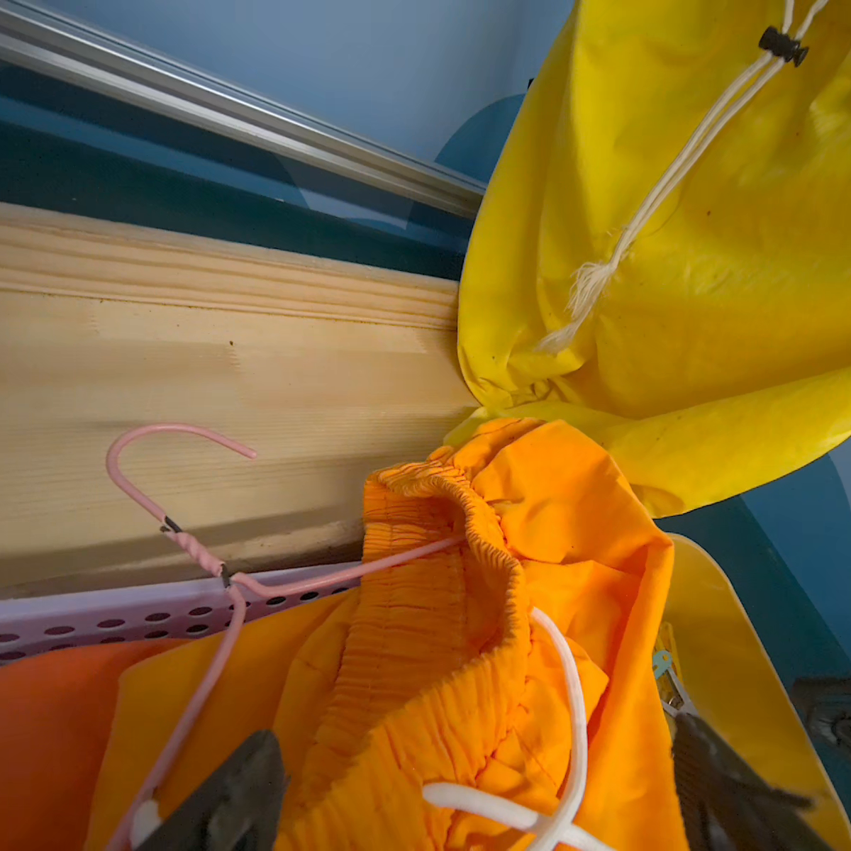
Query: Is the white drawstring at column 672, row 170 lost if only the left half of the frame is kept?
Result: yes
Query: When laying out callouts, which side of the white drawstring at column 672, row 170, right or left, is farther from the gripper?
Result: right
